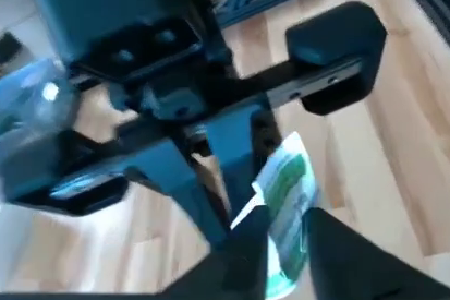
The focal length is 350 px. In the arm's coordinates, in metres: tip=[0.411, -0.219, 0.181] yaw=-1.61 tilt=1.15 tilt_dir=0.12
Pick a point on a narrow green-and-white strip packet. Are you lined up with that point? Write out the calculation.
Narrow green-and-white strip packet: pixel (287, 211)
Going straight down, the gripper lands at: (293, 226)
Error right in the image ≈ 0.001 m
Error up in the image ≈ -0.003 m
Image right, in the arm's axes = (cos(yaw), sin(yaw)) = (cos(-1.61), sin(-1.61)) = (-0.039, -0.999)
Image up, in the arm's axes = (-sin(yaw), cos(yaw)) = (0.999, -0.039)
Move = error right × image right + error up × image up = 0.001 × (-0.039, -0.999) + (-0.003) × (0.999, -0.039) = (-0.003, -0.001) m
New position = tip + move = (0.411, -0.219) + (-0.003, -0.001) = (0.408, -0.220) m
Distance to move = √((-0.003)² + (-0.001)²) = 0.003 m
Lined up (within 0.02 m)? 0.003 < 0.02, so yes
